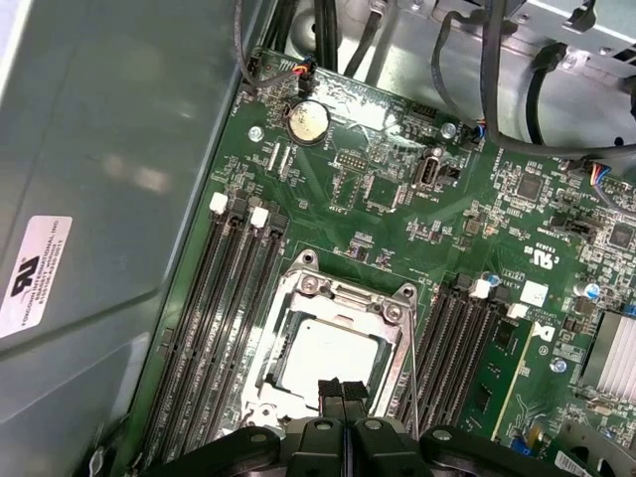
the case wall at [120, 149] depth (from camera): 11.5 centimetres.
Euclidean distance the white printed label at [35, 273] to the case wall at [120, 149]: 4.2 centimetres.
the cpu cover at [348, 299] camera range: 20.2 centimetres.
the white printed label at [35, 273] depth (from camera): 9.5 centimetres.
dist pixel [471, 332] to the cpu cover at [348, 299]: 6.8 centimetres.
range pixel [60, 107] to pixel [42, 92]: 0.6 centimetres.
